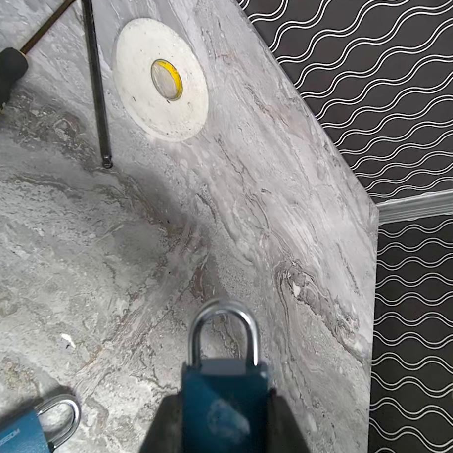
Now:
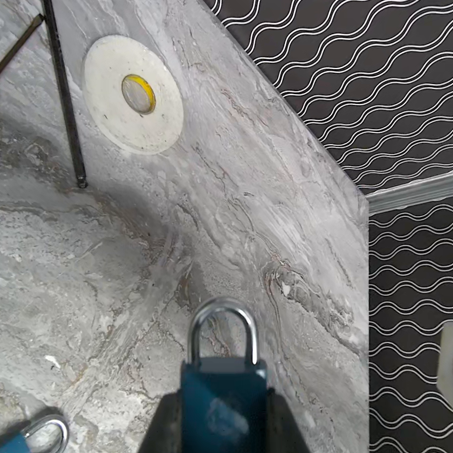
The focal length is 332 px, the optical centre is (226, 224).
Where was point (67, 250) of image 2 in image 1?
[89, 230]
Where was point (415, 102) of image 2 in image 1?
[435, 112]
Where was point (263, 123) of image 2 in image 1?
[283, 122]
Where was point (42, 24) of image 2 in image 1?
[77, 0]
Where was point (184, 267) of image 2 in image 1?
[200, 258]
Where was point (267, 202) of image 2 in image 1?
[283, 201]
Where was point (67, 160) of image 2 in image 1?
[93, 139]
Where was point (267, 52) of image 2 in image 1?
[291, 51]
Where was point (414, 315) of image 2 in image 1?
[419, 327]
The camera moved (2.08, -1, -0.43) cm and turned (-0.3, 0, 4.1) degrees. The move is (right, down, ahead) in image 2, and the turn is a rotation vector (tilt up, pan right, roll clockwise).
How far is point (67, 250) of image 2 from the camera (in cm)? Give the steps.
In image 1: (89, 230)
Lens distortion: small
Without the rotation = (89, 230) rotated by (0.3, 0, -4.1) degrees = (90, 238)
Parallax in x = 90 − 67 = 23 px
Pixels from centre = 90 − 226 = -136 px
Depth = (focal length × move right − pixels from centre × move ahead) ÷ parallax = (332 × 2.08 − (-136) × (-0.43)) ÷ 23 = (690.56 − 58.48) ÷ 23 = 632.08 ÷ 23 = 27.5 cm
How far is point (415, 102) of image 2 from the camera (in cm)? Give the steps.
In image 1: (435, 112)
Lens distortion: small, but non-square pixels can throw off triangulation
Depth ≈ 60.3 cm
